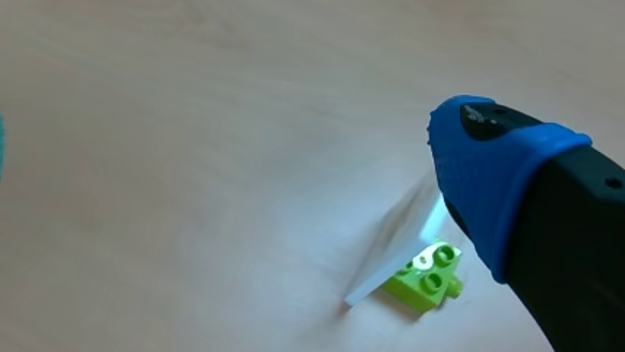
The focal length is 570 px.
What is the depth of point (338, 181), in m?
0.324
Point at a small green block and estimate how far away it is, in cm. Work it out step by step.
Location: (425, 281)
Opposite edges: (404, 303), (459, 257)
Span in pixels = sqrt((459 - 404)^2 + (303 - 257)^2) = 72 px
Actual span ≈ 3.6 cm
Depth = focal length * actual span / span in pixels = 570 * 3.6 / 72 = 28.5 cm
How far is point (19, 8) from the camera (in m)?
0.359
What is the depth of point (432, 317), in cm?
28.9
